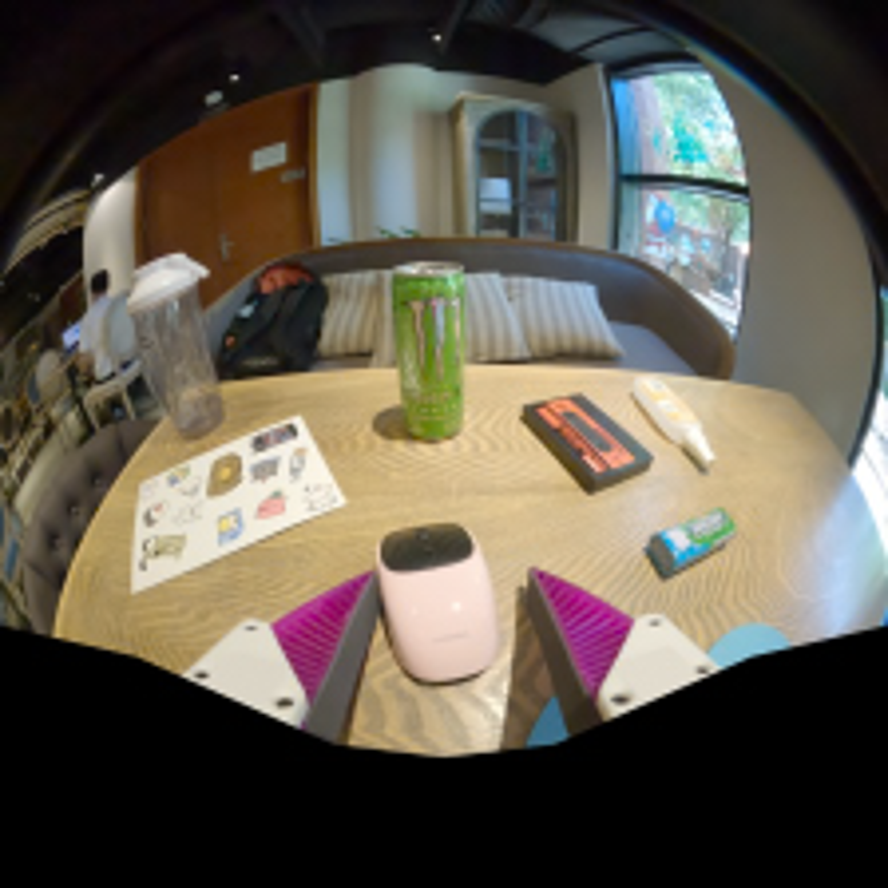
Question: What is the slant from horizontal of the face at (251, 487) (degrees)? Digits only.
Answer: 0

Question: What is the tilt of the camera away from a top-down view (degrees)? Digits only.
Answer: 52

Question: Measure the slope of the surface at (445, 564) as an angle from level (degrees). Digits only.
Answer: 0

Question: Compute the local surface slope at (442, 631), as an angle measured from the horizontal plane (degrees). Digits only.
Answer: 31

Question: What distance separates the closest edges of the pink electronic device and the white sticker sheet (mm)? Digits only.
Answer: 88

